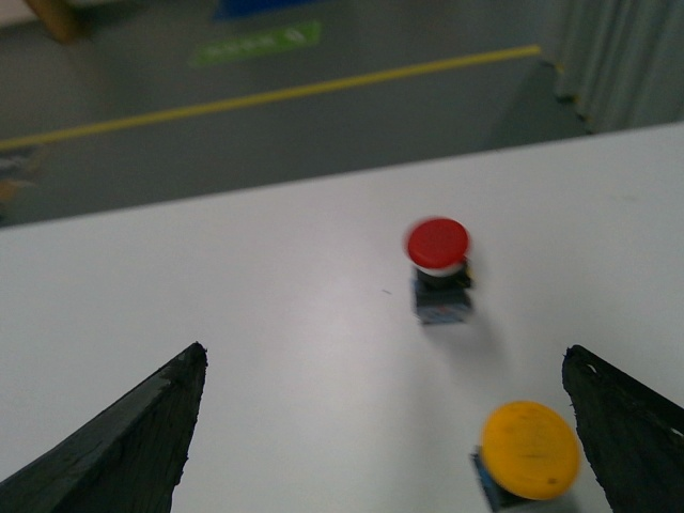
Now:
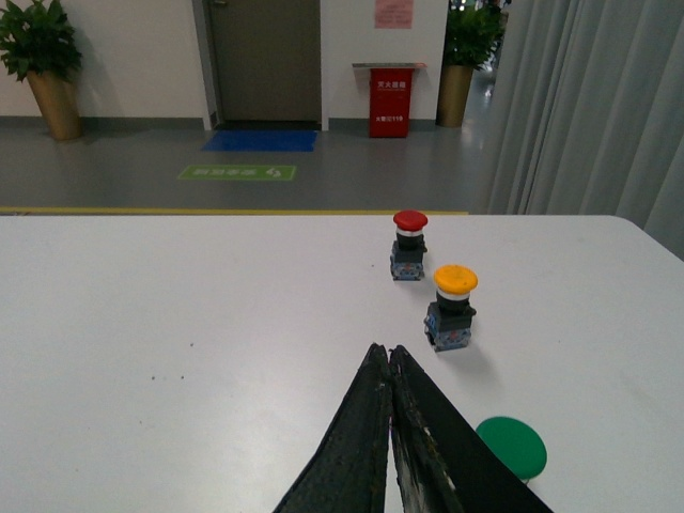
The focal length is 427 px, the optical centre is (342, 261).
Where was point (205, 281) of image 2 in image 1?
hidden
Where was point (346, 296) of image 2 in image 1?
[351, 368]
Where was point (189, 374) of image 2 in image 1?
out of view
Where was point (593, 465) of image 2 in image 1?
out of view
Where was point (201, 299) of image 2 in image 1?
hidden
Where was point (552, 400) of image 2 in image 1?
out of view
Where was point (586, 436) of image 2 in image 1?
out of view
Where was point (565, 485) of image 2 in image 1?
out of view
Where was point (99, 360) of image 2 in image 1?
out of view
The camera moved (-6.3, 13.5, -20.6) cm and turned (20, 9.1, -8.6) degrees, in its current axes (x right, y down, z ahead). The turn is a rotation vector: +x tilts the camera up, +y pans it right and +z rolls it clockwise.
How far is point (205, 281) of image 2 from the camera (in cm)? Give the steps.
In image 1: hidden, so can't triangulate
Depth by eye ≈ 49.1 cm
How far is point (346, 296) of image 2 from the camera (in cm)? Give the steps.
In image 1: (351, 368)
Lens distortion: small
With the camera's turn undone = (351, 368) rotated by (-20, -9.1, 8.6) degrees = (246, 547)
Disparity in y = 547 − 296 = 251 px
Pixels from centre = 547 − 261 = 286 px
Depth = (focal length × move down − pixels from centre × move ahead) / disparity = (427 × 13.5 − 286 × (-20.6)) / 251 = (5764.5 − (-5891.6)) / 251 = 11656.1 / 251 = 46.4 cm
